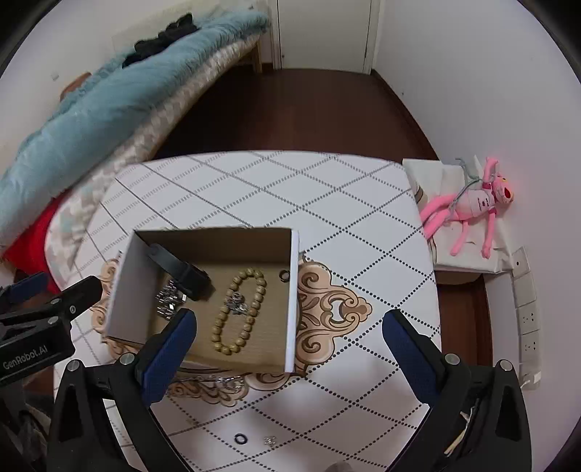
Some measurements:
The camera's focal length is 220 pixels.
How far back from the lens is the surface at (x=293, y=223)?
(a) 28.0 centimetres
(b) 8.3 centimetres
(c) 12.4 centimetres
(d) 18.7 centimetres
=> (a)
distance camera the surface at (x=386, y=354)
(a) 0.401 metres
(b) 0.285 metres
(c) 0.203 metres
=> (c)
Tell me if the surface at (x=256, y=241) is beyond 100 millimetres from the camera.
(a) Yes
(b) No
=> (a)
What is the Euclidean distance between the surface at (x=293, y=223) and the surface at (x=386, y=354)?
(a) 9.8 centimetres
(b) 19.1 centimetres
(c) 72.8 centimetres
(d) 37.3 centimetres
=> (b)
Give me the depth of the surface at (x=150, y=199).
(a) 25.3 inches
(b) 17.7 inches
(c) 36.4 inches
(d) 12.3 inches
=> (d)
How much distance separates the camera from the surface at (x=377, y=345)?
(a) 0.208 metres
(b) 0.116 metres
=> (a)
